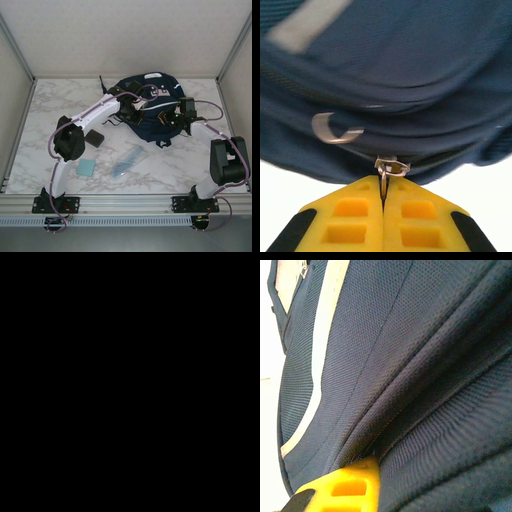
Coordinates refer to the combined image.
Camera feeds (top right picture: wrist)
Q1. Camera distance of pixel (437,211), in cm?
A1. ~6.5 cm

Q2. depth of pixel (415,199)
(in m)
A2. ~0.072 m

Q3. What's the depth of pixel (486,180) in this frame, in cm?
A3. ~24.0 cm

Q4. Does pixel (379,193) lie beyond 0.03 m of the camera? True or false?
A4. True

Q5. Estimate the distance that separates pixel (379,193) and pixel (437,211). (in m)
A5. ~0.021 m

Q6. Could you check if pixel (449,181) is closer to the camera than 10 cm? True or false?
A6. False

